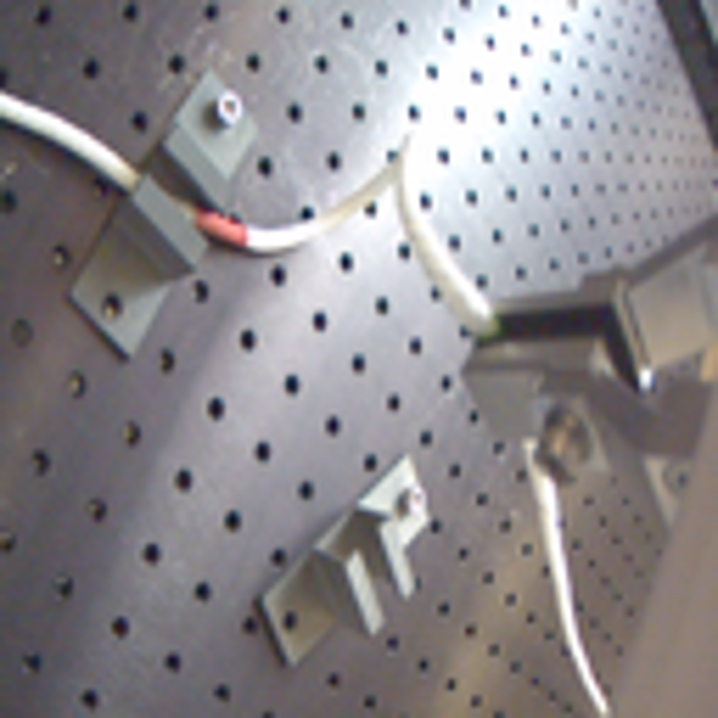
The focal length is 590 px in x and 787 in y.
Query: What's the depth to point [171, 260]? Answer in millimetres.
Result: 195
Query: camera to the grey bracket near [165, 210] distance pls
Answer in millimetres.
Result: 187
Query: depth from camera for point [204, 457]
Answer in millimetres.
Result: 222
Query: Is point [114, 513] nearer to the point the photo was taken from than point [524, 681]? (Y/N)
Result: Y
